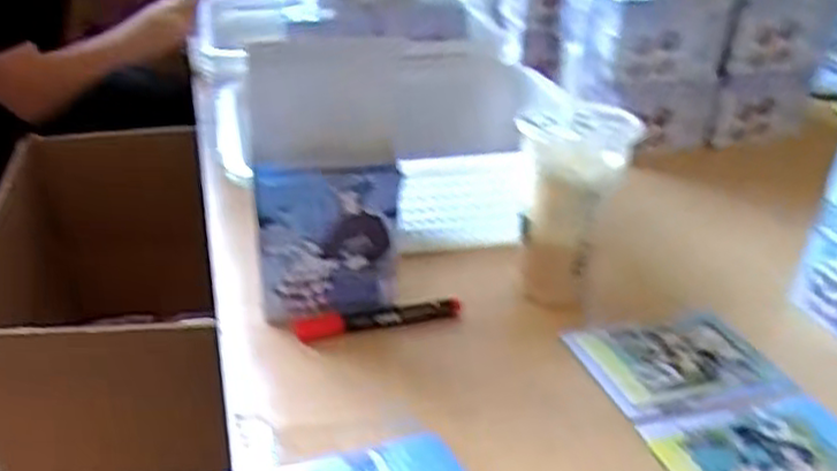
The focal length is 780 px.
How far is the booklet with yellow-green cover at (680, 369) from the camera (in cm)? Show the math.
Edge pixels: (563, 336), (796, 391)
True size ≈ 18.9 cm
Apparent size = sqrt((796 - 563)^2 + (391 - 336)^2) = 239 px
Depth = focal length * true size / apparent size = 780 * 18.9 / 239 = 61.7 cm
